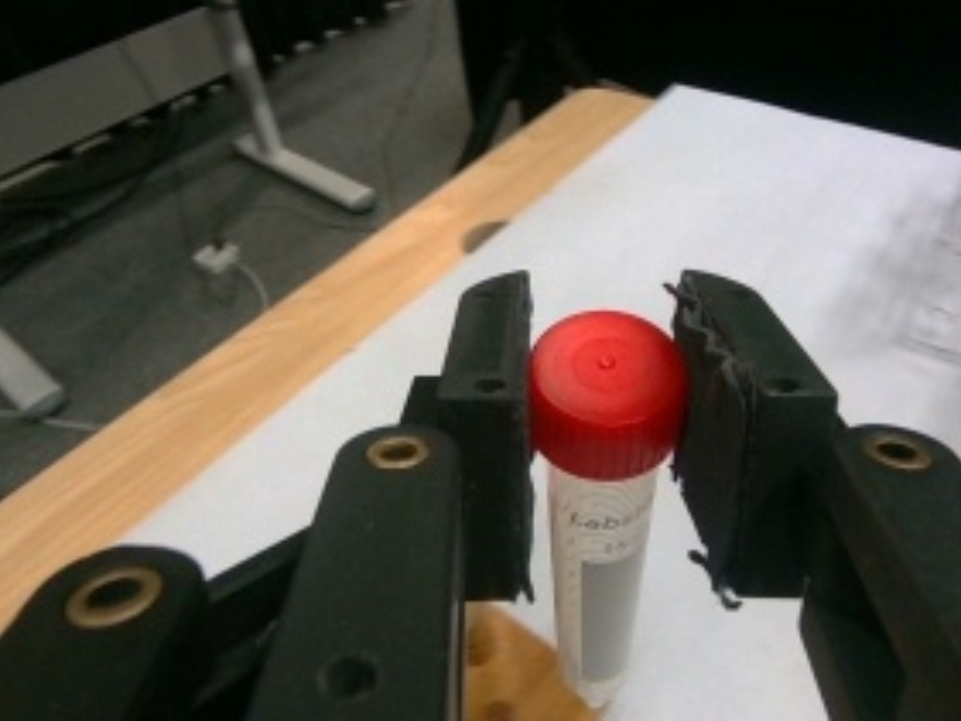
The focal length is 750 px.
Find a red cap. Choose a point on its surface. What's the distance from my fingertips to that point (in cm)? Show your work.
Where the fingertips would meet: at (596, 361), depth ≈ 11.4 cm
Red cap: at (607, 367), depth ≈ 9.1 cm
Forward = object depth - fingertip depth = 9.1 - 11.4 = -2.3 cm
Right of the fingertips ≈ -0.1 cm
Down from the fingertips ≈ -0.1 cm
Straight-line distance = sqrt(forward^2 + right^2 + down^2) = sqrt((-2.3)^2 + (-0.1)^2 + (-0.1)^2) = 2.3 cm
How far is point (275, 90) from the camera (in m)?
2.19
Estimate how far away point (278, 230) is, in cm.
165.1
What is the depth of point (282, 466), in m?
0.38
